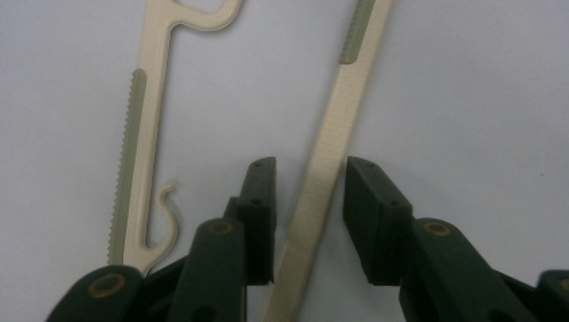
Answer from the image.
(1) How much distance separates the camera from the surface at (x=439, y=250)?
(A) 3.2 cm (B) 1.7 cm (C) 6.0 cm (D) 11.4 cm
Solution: C
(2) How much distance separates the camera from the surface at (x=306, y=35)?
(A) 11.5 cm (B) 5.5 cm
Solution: A
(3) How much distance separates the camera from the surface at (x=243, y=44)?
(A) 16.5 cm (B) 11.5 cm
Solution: B
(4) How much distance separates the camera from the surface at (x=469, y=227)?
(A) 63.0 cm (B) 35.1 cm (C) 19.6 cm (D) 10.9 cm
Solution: D
